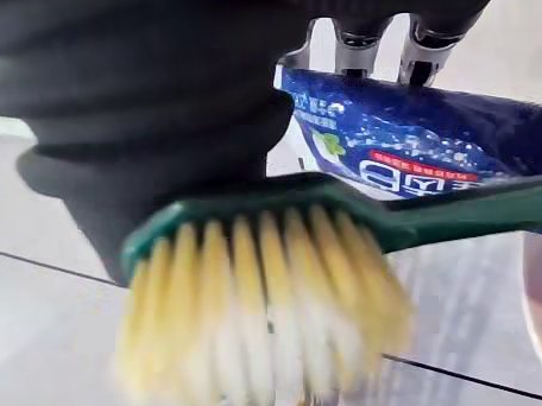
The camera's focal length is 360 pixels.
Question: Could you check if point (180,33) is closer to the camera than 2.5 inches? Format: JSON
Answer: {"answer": true}

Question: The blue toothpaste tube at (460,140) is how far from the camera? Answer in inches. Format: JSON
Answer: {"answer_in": 4.2}

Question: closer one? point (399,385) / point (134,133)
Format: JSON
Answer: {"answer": "point (134,133)"}

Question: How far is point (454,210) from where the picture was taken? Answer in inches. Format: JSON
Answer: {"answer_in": 2.3}

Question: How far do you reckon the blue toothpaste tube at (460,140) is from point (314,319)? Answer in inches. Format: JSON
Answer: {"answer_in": 3.3}

